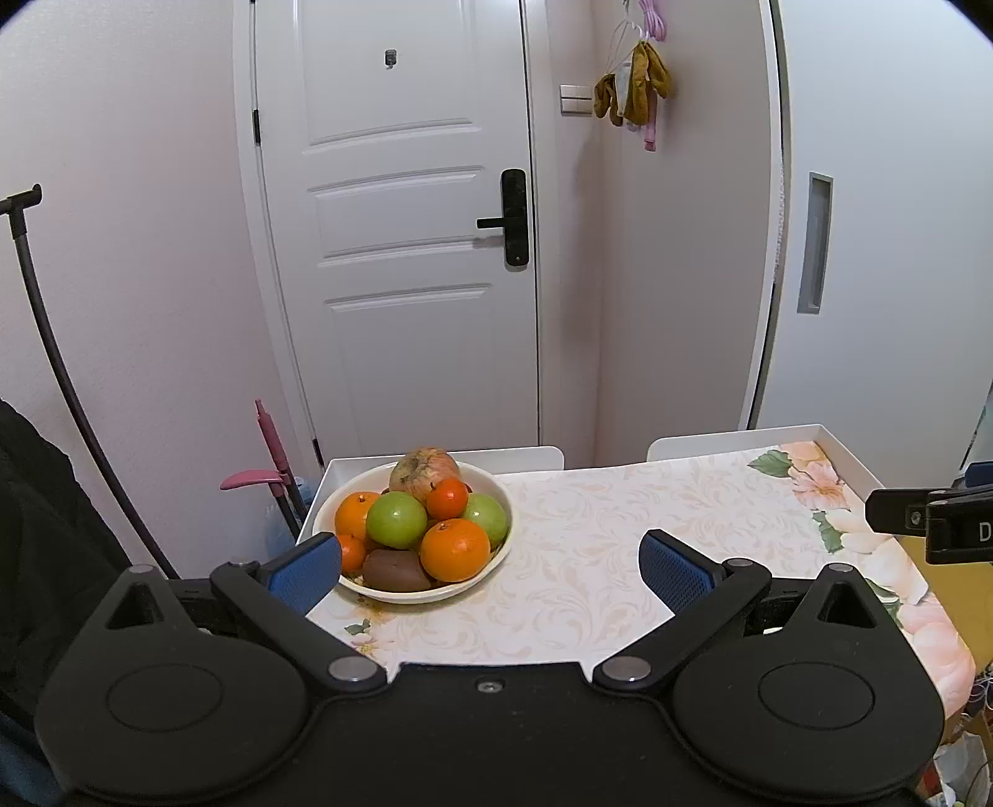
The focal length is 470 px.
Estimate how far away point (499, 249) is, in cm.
122.1
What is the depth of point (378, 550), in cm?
38.7
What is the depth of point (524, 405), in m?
1.474
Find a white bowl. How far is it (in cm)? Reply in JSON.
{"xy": [497, 559], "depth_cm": 38.4}
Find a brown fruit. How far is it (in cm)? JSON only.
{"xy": [395, 570], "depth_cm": 36.8}
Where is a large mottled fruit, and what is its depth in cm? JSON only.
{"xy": [426, 470], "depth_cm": 42.0}
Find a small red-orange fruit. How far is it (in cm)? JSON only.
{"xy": [447, 498], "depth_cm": 38.9}
